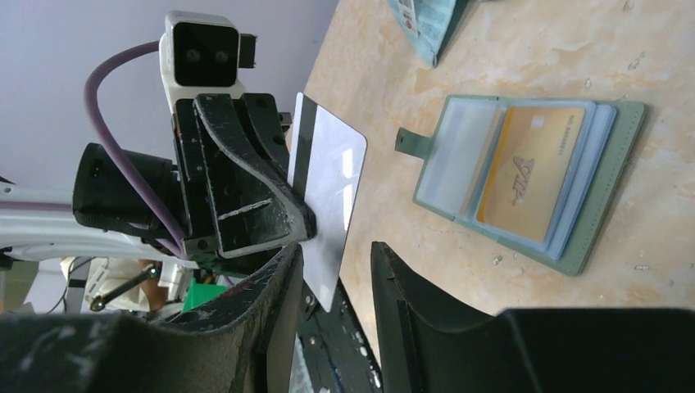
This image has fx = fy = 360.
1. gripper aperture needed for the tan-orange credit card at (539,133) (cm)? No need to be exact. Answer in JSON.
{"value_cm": 5}
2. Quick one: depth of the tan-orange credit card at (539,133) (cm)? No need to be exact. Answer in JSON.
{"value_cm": 23}
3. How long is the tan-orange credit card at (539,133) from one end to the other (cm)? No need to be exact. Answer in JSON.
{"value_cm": 9}
